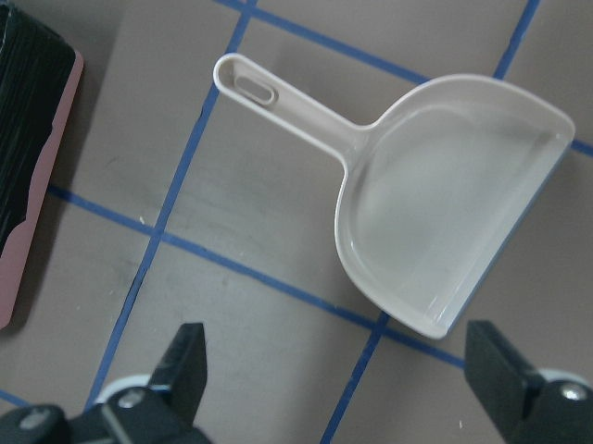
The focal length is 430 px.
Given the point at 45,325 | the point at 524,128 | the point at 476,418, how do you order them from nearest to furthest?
the point at 524,128 → the point at 476,418 → the point at 45,325

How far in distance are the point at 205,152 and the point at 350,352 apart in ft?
0.801

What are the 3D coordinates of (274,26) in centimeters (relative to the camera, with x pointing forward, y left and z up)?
(40.7, 2.7, 18.4)

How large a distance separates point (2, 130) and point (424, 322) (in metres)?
0.394

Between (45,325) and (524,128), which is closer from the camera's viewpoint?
(524,128)

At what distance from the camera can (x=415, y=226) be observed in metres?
0.410

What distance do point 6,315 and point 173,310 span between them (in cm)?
17.2

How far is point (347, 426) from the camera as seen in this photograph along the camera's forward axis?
1.429 ft

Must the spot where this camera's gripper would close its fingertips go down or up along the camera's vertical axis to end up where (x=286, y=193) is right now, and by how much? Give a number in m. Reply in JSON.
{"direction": "up", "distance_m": 0.065}

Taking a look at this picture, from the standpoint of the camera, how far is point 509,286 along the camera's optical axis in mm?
409

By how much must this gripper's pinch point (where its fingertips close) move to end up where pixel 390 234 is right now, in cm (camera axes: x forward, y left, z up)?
(25.4, -7.1, 2.6)

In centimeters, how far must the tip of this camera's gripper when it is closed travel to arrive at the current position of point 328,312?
27.3

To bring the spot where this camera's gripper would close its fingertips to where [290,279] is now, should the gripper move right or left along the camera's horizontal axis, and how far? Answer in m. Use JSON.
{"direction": "left", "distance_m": 0.025}

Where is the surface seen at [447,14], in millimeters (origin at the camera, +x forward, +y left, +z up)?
(395, -131, 189)

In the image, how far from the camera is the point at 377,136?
15.76 inches

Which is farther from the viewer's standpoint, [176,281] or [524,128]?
[176,281]

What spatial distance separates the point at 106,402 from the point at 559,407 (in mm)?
97

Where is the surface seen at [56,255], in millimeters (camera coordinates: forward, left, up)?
(444, 255, -36)

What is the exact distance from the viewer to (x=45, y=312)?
45.1 cm

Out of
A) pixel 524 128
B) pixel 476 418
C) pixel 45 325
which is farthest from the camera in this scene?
pixel 45 325

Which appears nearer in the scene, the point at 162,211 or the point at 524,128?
the point at 524,128

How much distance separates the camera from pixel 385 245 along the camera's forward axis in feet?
1.358

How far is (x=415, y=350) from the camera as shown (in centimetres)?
42.3

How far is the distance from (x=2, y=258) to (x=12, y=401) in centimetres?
17.8

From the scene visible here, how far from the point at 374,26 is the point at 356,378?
0.339 metres

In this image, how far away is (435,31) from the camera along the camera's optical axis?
1.303 ft

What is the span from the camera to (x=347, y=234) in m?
0.418
